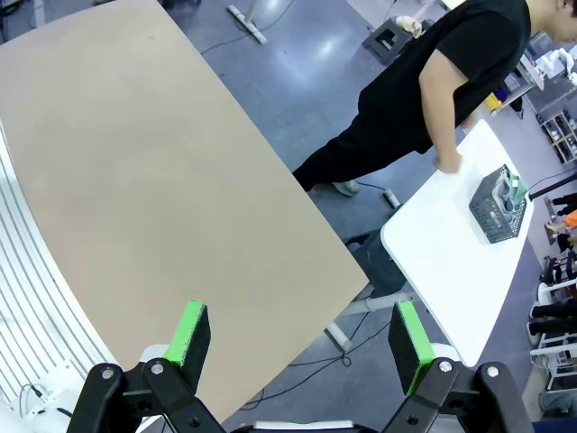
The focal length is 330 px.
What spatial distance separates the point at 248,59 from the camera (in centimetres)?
214.8

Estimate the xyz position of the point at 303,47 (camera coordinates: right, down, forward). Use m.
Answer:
(0.114, -1.468, 2.452)

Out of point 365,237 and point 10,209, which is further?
point 365,237

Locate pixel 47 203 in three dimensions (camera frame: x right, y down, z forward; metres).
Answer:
(-0.520, -0.044, 0.565)

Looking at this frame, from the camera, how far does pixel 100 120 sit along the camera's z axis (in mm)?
672

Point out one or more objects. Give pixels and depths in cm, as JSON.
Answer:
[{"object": "basket", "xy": [499, 206], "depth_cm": 110.0}, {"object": "towels", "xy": [516, 187], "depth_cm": 120.0}]

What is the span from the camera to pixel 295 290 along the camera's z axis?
2.457 feet

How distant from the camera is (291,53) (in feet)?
7.75

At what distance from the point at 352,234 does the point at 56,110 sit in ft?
5.66

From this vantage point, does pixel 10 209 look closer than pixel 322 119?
Yes

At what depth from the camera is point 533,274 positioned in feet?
9.65

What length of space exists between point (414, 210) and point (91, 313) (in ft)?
3.13

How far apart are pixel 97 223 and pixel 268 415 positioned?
4.389 feet

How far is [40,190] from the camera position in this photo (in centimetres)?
56.4

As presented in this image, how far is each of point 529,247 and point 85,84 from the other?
415.7cm

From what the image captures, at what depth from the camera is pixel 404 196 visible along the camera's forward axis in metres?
2.33

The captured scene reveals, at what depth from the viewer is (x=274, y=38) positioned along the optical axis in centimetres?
235.1

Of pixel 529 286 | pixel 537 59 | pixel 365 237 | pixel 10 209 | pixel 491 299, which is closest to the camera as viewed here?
pixel 10 209
